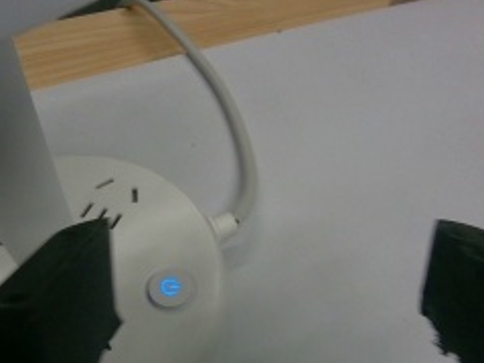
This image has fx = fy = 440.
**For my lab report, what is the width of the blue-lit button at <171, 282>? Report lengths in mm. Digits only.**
16

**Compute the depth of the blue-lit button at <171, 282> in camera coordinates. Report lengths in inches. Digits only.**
6.2

